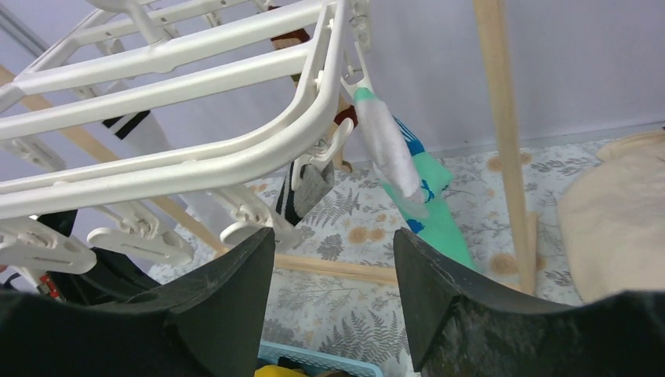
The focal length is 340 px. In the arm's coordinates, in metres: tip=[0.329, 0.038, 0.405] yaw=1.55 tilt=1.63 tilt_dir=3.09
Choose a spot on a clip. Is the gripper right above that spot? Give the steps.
Clip: pixel (35, 247)
Going straight down, the gripper lands: below the image
Error right in the image ~ -0.236 m
Error up in the image ~ 0.051 m
Image right, in the arm's axes = (cos(yaw), sin(yaw)) = (cos(1.55), sin(1.55)) = (0.021, 1.000)
Image up, in the arm's axes = (-sin(yaw), cos(yaw)) = (-1.000, 0.021)
Move = error right * image right + error up * image up = -0.236 * (0.021, 1.000) + 0.051 * (-1.000, 0.021) = (-0.056, -0.235) m
Target = tip + move = (0.329, 0.038) + (-0.056, -0.235) = (0.273, -0.197) m
Distance to move = sqrt((-0.056)**2 + (-0.235)**2) = 0.242 m
Lined up (within 0.02 m)? 0.242 >= 0.02, so no
